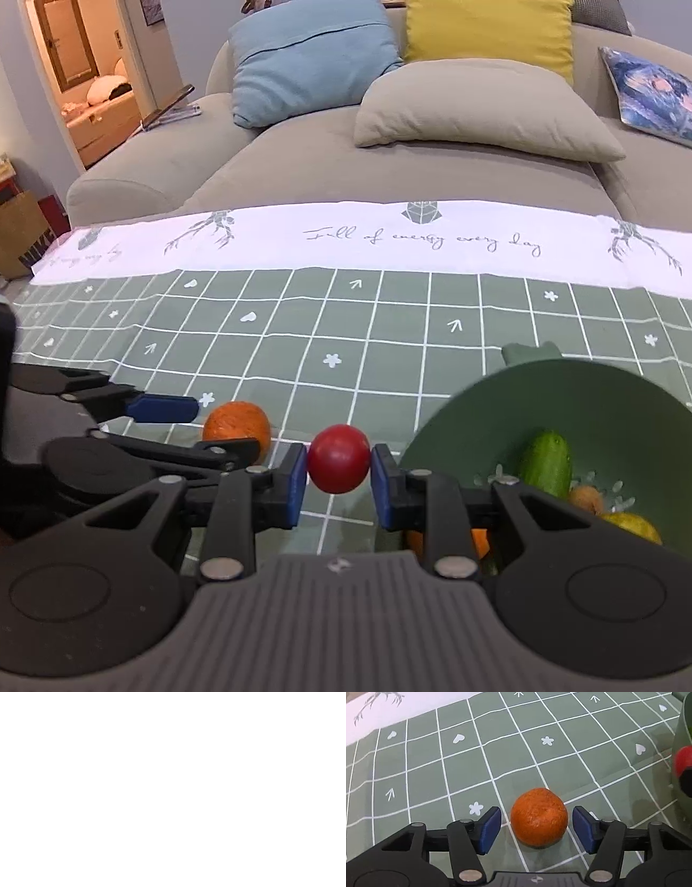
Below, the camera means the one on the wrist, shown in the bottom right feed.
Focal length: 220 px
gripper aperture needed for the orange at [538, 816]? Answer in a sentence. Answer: The breadth of the orange at [538, 816] is about 45 mm.
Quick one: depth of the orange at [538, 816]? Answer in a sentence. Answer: Seen from the camera, the orange at [538, 816] lies at a depth of 159 mm.
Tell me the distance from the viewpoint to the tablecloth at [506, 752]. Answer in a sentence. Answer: As far as I can tell, the tablecloth at [506, 752] is 242 mm from the camera.
